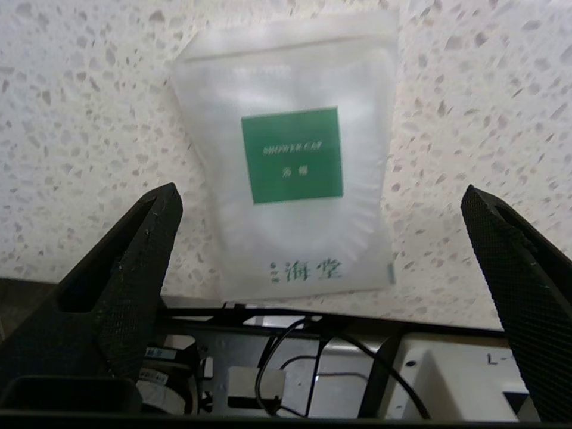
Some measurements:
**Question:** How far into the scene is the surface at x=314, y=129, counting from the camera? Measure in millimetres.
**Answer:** 117

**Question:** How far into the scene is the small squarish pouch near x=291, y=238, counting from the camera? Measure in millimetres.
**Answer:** 133

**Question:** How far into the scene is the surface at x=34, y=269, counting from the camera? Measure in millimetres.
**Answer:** 158

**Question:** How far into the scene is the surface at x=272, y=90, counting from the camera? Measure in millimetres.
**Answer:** 117

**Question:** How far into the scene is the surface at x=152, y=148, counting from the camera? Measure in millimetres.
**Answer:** 135

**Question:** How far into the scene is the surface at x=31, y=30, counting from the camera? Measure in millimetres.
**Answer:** 118

